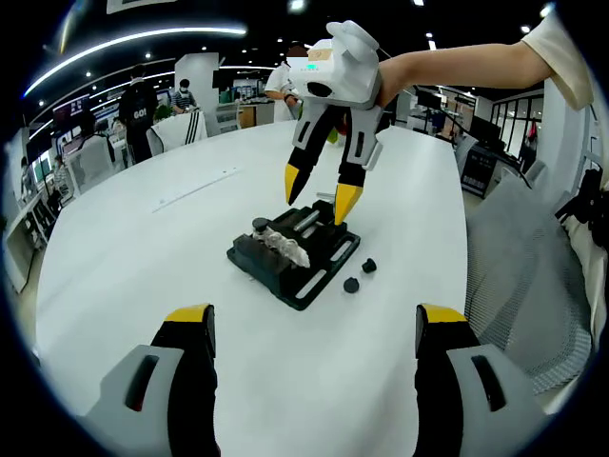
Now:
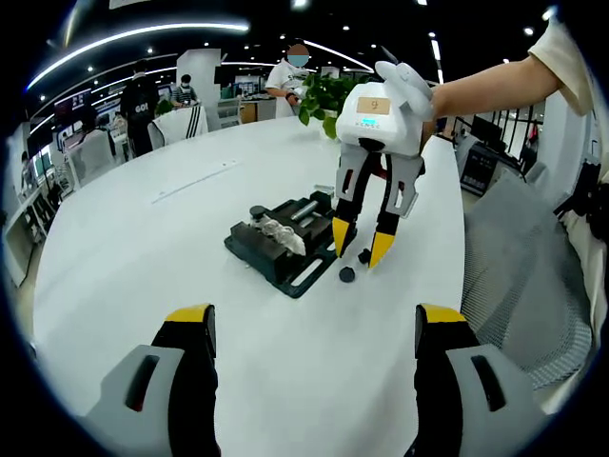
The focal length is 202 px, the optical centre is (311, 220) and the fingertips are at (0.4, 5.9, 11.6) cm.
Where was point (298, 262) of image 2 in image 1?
[302, 274]
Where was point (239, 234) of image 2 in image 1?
[242, 246]
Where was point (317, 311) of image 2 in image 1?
[320, 321]
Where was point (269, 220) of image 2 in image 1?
[273, 232]
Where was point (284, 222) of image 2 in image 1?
[287, 234]
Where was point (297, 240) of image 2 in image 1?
[301, 252]
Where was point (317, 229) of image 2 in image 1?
[320, 240]
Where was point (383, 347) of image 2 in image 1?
[385, 355]
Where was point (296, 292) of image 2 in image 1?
[301, 305]
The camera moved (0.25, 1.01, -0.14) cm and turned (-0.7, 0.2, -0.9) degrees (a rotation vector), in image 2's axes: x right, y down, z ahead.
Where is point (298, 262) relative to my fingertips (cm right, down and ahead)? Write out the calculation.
Same point in image 1: (302, 274)
Lens distortion: small
Corrected for the turn = (302, 274) rotated by (0.7, -0.2, 0.9) degrees = (300, 271)
Disparity in y = 271 - 262 = 9 px, too small to triangulate
Estimated depth: about 23.1 cm
Right of the camera = (x - centre x) * depth / focal length = (298 - 311) * 23.1 / 202 = -1.5 cm
Down from the camera = (y - centre y) * depth / focal length = (262 - 220) * 23.1 / 202 = 4.8 cm
Offset = (right, down, depth) - fingertips = (-1.5, 4.8, 23.1) - (0.4, 5.9, 11.6) = (-1.9, -1.1, 11.5) cm
Is that point where the fingertips would close? no
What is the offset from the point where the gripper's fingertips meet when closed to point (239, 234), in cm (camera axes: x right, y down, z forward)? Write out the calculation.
Same point in image 1: (242, 246)
Lens distortion: small
Corrected for the turn = (242, 246) rotated by (0.7, -0.2, 0.9) degrees = (241, 242)
Disparity in y = 242 - 234 = 8 px, too small to triangulate
Estimated depth: about 22.4 cm
Right of the camera: about -8.4 cm
Down from the camera: about 1.6 cm
Offset = (right, down, depth) - fingertips = (-8.4, 1.6, 22.4) - (0.4, 5.9, 11.6) = (-8.8, -4.3, 10.8) cm
Is that point where the fingertips would close? no
